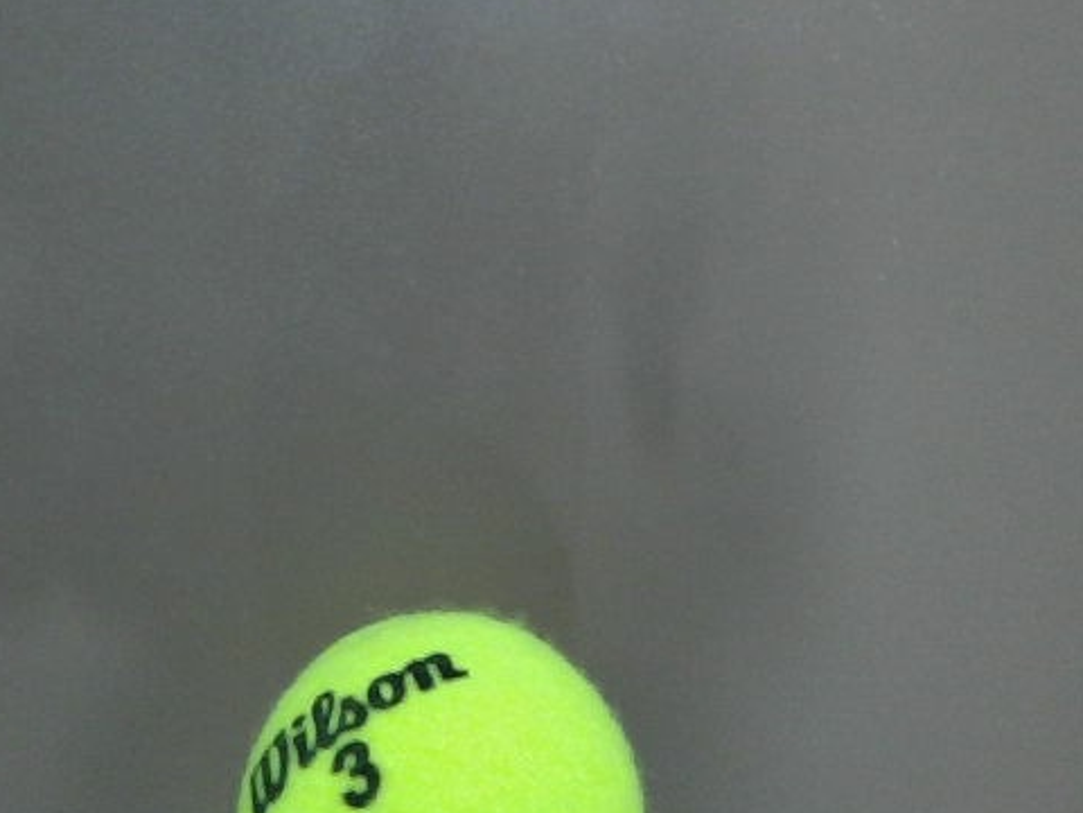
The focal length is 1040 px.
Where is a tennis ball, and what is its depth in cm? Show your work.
Position in the image: (438, 735)
Endpoints: (260, 735), (623, 735)
Size in the image = 623 - 260 = 363 px
True size ≈ 6.0 cm
Distance from the camera = focal length × true size / size in the image = 1040 × 6.0 / 363 = 17.2 cm
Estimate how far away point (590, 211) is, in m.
0.224
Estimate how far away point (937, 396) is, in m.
0.235
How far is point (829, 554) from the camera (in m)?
0.231
